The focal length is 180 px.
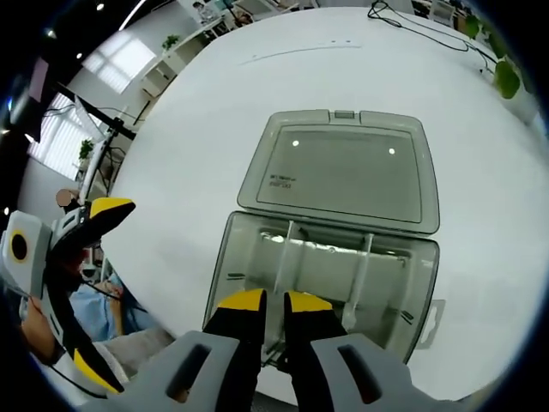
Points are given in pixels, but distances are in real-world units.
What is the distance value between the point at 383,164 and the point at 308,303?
125 millimetres

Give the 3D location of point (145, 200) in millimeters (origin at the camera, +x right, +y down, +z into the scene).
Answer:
(-265, -20, 302)

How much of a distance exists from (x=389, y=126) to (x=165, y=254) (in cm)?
32.5

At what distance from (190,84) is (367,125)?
54.9 cm

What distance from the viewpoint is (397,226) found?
0.354 ft

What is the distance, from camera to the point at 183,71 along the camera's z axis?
1.854 feet

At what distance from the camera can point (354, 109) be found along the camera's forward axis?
0.183 metres

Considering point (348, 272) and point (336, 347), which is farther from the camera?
point (348, 272)

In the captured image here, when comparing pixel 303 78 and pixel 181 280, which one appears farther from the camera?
pixel 303 78

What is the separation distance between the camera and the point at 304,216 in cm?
13.4

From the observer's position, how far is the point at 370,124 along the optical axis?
0.475ft

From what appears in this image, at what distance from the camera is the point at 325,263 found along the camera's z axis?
148mm

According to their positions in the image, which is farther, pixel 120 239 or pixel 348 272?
pixel 120 239

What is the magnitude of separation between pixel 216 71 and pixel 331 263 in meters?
0.539

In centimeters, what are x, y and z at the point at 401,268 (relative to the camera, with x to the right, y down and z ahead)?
(10.6, 4.9, 12.0)

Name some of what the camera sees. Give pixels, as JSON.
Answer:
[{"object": "clear divider", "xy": [281, 262]}]

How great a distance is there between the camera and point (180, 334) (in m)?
0.182

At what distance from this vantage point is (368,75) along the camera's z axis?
19.2 centimetres
